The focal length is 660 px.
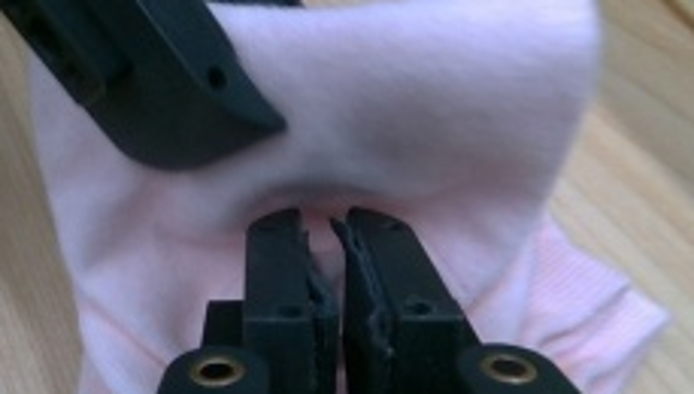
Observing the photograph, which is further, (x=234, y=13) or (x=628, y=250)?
(x=628, y=250)

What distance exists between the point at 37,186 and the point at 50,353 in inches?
1.39

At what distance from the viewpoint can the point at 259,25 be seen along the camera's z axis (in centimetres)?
7.5

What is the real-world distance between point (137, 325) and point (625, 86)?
13.5 centimetres

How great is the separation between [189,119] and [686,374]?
0.366 ft

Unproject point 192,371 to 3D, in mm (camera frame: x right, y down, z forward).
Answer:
(-15, 17, 61)

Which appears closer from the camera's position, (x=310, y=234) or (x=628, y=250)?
(x=310, y=234)

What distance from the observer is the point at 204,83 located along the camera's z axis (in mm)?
70

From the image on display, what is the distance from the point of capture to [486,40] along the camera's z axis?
3.01 inches

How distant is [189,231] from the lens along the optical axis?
94mm

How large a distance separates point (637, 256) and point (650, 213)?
1.2cm

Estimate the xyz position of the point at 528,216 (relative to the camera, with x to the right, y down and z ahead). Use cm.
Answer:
(2.4, 0.3, 9.2)

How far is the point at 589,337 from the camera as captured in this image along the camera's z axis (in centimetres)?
11.9

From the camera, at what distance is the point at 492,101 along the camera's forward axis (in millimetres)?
78

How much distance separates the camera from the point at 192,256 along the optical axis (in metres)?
0.093

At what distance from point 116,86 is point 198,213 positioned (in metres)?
0.021

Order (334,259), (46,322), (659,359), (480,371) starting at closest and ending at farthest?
(480,371) → (334,259) → (46,322) → (659,359)

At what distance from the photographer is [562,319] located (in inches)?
4.65

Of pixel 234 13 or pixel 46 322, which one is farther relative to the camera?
pixel 46 322

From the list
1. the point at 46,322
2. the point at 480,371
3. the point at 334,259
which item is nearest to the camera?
the point at 480,371

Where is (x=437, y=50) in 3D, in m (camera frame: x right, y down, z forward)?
(0.010, -0.016, 0.076)

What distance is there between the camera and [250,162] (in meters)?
0.082

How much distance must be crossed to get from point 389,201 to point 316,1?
9.5cm
